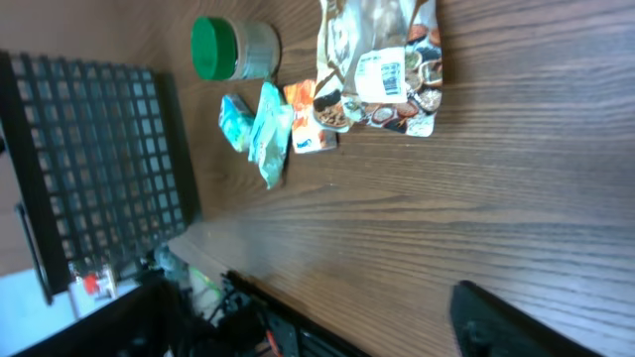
**Is your hand currently to the left of the snack pouch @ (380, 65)?
A: Yes B: No**
A

**From the snack pouch @ (380, 65), in which camera directions and by how much does the packet @ (312, 139) lie? Left/right, up/down, forward/back please.
A: left: 2.0 inches; down: 1.7 inches; forward: 3.8 inches B: left: 2.0 inches; up: 1.7 inches; forward: 3.8 inches C: right: 2.0 inches; up: 1.7 inches; forward: 3.8 inches D: right: 2.0 inches; down: 1.7 inches; forward: 3.8 inches**
A

